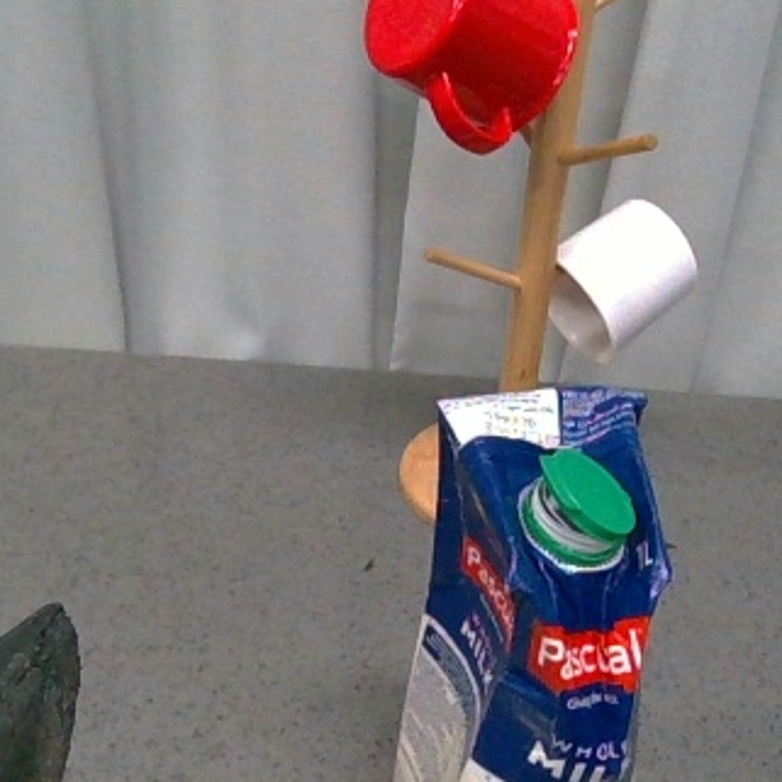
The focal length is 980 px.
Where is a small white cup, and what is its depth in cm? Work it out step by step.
Location: (627, 266)
Endpoints: (558, 327), (674, 223)
Size in pixels = sqrt((674 - 558)**2 + (327 - 223)**2) = 156 px
Physical size ~ 8.6 cm
Distance from the camera = focal length * physical size / size in pixels = 980 * 8.6 / 156 = 54.0 cm
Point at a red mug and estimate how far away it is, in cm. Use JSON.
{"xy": [476, 30], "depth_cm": 39.9}
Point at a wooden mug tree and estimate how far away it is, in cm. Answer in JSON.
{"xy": [551, 135], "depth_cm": 46.8}
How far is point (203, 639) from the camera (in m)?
0.483
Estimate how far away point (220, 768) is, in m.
0.419
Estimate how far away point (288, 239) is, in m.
0.667
